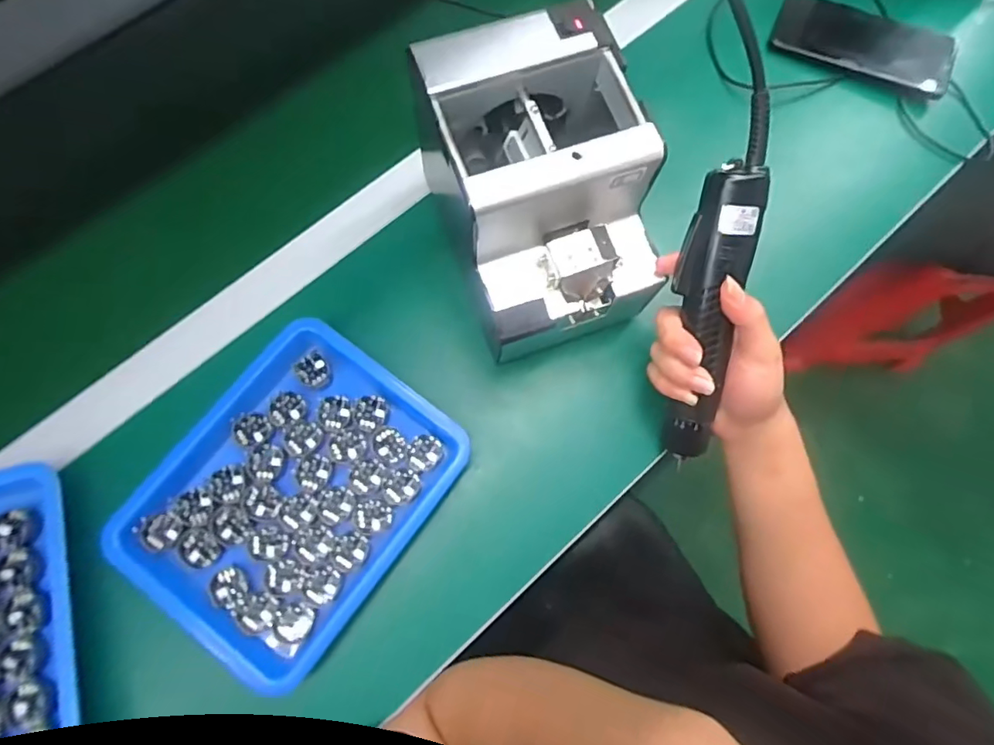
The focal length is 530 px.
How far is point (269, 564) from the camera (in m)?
0.38
